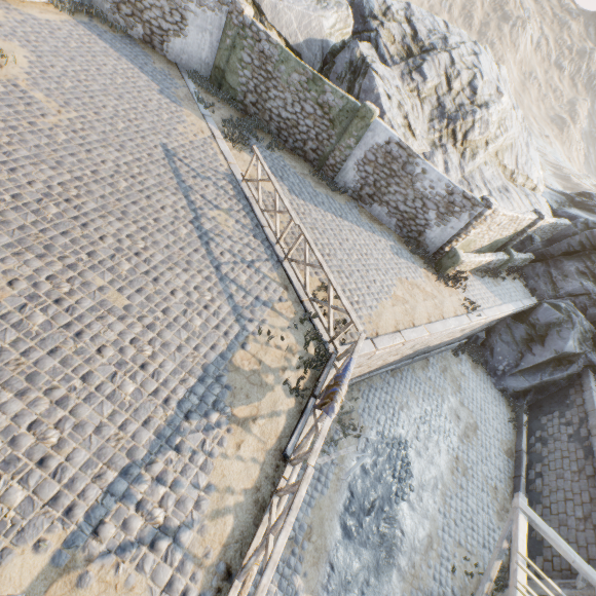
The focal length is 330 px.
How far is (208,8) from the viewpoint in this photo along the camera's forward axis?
13.0m

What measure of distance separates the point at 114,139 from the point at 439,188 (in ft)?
38.2

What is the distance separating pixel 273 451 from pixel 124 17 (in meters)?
17.6

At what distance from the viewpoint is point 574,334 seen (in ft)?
54.6

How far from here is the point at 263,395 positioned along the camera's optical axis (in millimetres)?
6955

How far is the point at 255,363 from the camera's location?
24.0 feet

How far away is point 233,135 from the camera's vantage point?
12.8m

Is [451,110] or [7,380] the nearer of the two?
[7,380]

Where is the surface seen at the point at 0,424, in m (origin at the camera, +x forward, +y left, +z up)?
(4.58, 4.31, -1.84)

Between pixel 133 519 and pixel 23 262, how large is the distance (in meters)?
5.04

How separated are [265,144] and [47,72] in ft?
24.5

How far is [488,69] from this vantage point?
71.9 feet

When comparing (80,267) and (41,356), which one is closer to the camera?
(41,356)

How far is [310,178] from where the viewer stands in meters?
14.2

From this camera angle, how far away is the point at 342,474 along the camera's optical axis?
10.4 meters

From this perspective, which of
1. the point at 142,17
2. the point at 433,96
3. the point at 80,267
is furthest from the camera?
the point at 433,96

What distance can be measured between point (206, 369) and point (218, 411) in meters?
0.90

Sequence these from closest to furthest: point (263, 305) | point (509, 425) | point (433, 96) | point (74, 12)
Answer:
point (263, 305) → point (74, 12) → point (509, 425) → point (433, 96)

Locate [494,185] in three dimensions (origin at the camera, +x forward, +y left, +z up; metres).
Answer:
(19.11, -11.08, 6.32)

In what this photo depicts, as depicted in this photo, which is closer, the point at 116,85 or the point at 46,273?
the point at 46,273

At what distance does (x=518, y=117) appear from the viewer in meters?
24.6

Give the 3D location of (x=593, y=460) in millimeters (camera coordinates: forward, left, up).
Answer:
(12796, -11262, -6248)

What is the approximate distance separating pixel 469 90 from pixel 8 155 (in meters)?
22.1
